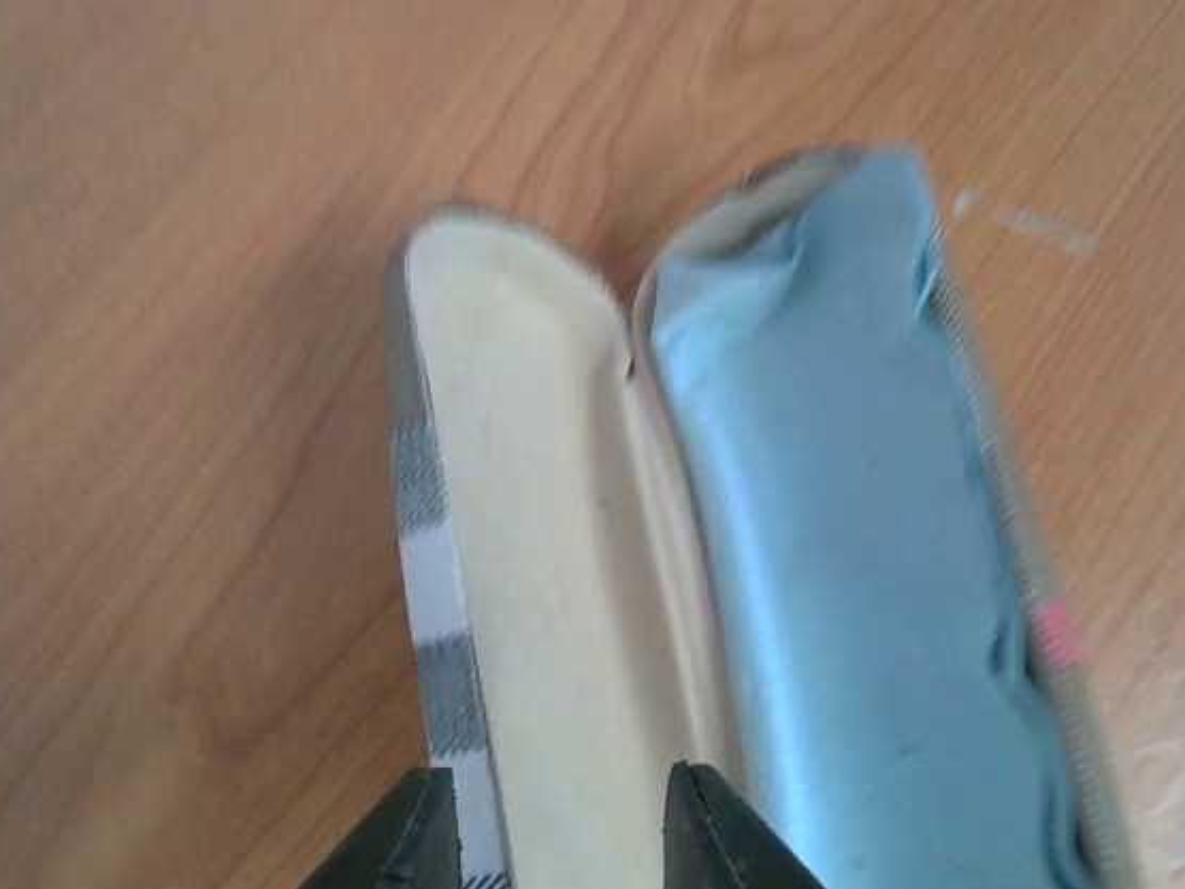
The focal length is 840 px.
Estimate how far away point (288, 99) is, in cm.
19.3
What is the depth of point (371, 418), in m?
0.177
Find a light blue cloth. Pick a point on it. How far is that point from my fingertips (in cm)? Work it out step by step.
Where the fingertips would meet: pixel (558, 819), depth ≈ 9.5 cm
Light blue cloth: pixel (902, 736), depth ≈ 13.9 cm
Forward = object depth - fingertip depth = 13.9 - 9.5 = 4.4 cm
Right of the fingertips ≈ 5.8 cm
Down from the fingertips ≈ 0.3 cm
Distance = √(forward² + right² + down²) = √(4.4² + 5.8² + 0.3²) = 7.3 cm
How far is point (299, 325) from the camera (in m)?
0.181
